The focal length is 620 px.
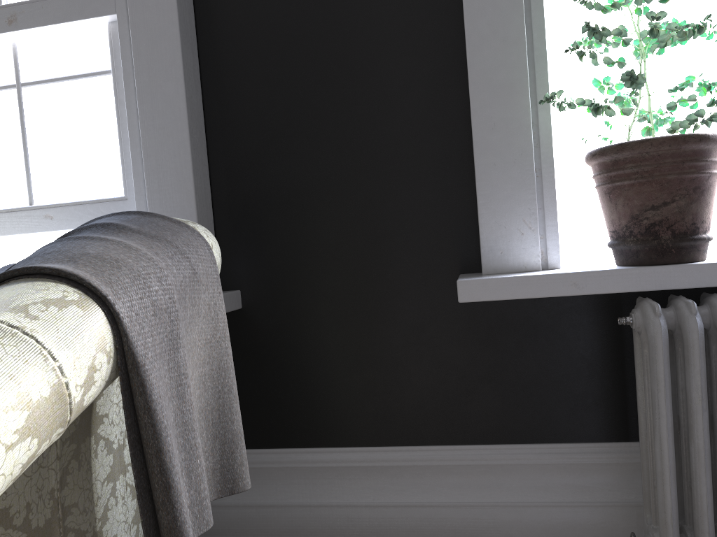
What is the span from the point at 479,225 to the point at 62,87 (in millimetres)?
1602

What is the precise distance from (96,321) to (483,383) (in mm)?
1516

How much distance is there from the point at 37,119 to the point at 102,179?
35 centimetres

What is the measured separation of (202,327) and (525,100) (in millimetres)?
1253

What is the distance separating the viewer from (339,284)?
2.17 meters

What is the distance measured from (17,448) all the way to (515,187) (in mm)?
1565

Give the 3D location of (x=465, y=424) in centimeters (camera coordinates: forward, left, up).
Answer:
(212, -37, -49)

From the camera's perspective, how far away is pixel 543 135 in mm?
1905

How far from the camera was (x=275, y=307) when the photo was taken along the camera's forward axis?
2.22m

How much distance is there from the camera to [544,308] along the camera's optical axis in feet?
6.70

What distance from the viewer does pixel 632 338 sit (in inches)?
78.7

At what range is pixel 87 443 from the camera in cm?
110

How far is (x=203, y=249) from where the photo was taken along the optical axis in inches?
47.0

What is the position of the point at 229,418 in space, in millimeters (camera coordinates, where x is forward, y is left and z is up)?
(1201, 250, -266)

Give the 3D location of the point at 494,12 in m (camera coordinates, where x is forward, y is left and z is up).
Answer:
(1.88, -0.41, 0.81)

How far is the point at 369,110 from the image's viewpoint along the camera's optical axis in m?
2.11

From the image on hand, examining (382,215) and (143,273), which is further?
(382,215)

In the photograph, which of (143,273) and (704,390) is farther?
(704,390)

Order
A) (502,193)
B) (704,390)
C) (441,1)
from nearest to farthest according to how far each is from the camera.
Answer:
(704,390)
(502,193)
(441,1)

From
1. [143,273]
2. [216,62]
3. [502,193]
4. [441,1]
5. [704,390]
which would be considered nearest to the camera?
[143,273]

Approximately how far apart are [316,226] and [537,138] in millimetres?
786

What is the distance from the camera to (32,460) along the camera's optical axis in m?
0.72

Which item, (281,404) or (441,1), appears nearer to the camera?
(441,1)
